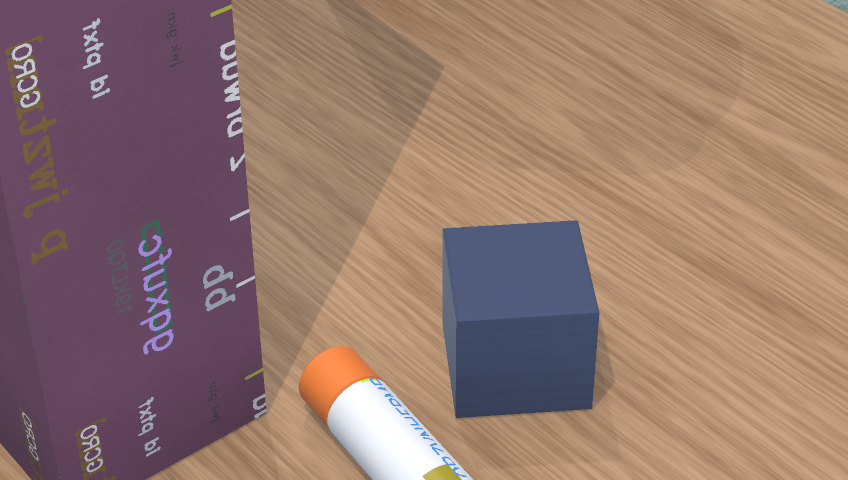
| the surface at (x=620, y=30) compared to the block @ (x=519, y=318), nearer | block @ (x=519, y=318) |
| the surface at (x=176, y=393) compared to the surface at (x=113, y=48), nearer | surface at (x=113, y=48) |
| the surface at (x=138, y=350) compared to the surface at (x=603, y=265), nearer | surface at (x=138, y=350) |
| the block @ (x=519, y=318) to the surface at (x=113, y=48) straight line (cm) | 12.1 |
